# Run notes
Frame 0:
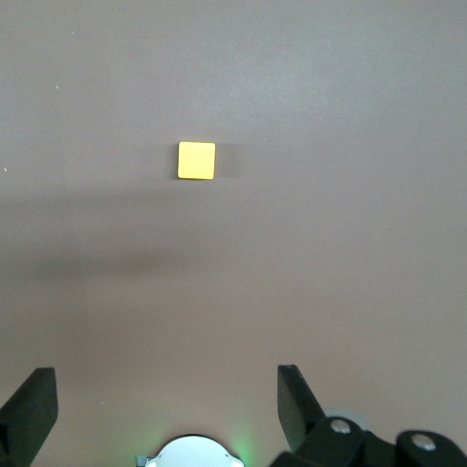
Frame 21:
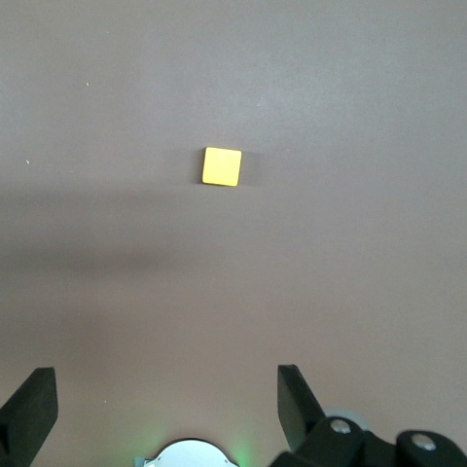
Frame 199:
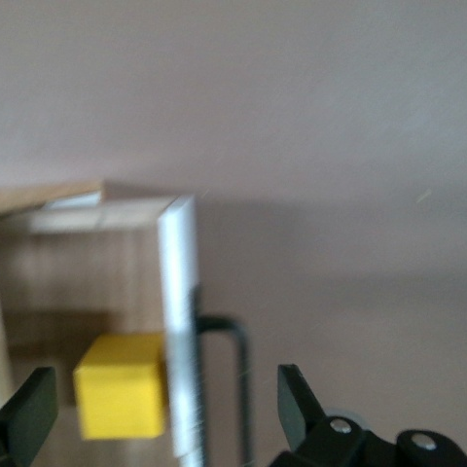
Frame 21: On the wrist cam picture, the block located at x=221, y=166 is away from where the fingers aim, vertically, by 4.4 in up.
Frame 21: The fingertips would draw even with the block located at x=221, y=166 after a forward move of 15.1 in.
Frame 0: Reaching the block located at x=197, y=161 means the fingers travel 0.8 in to the right, 4.7 in up and 14.9 in forward.
